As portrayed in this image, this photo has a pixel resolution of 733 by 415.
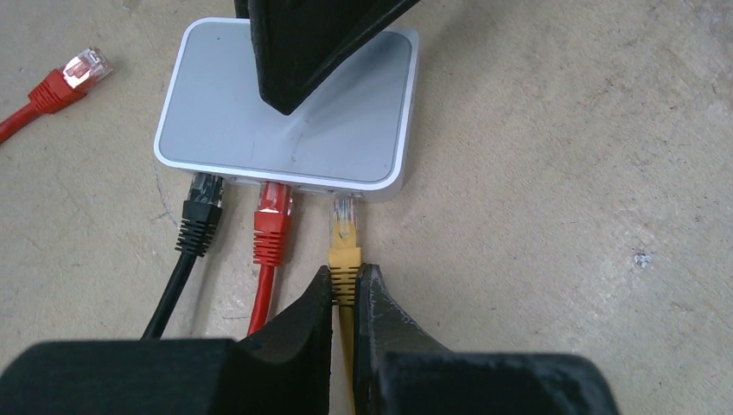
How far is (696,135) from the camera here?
0.149m

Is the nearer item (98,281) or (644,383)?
(644,383)

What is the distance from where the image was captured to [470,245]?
15.1 centimetres

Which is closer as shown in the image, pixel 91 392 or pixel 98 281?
pixel 91 392

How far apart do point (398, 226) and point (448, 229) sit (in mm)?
21

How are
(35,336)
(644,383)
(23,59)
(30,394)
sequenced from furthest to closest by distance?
1. (23,59)
2. (35,336)
3. (644,383)
4. (30,394)

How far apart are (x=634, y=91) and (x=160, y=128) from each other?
7.86 inches

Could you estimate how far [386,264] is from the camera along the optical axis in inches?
6.05

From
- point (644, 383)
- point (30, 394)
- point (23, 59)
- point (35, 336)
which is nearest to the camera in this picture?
point (30, 394)

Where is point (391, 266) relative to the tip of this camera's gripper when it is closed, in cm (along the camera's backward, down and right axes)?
(-0.5, -0.1, 1.6)

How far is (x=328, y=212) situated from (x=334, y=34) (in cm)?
7.1

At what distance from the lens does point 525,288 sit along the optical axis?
0.478 feet

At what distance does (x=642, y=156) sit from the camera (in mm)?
150

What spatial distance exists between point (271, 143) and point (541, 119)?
0.113m

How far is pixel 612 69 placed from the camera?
0.159m

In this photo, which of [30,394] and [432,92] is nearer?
[30,394]

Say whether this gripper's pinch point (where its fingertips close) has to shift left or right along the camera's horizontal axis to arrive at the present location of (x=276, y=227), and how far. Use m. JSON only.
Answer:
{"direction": "left", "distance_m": 0.031}

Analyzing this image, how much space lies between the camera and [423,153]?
161 millimetres

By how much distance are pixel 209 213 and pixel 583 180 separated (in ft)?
0.511

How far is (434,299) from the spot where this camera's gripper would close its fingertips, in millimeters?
35

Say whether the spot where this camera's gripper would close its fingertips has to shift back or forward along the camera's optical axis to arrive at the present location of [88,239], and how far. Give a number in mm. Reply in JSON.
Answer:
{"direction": "forward", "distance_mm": 24}

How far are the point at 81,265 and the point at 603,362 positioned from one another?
225mm

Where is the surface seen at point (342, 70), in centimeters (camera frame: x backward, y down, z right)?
(-14.9, -5.6, -1.2)

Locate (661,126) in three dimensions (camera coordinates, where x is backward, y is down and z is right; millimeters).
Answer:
(-151, -35, 119)

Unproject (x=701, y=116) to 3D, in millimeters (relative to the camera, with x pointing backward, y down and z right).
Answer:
(-150, -39, 135)

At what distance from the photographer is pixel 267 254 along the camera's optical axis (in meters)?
0.150

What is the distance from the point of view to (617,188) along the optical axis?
14.9 cm
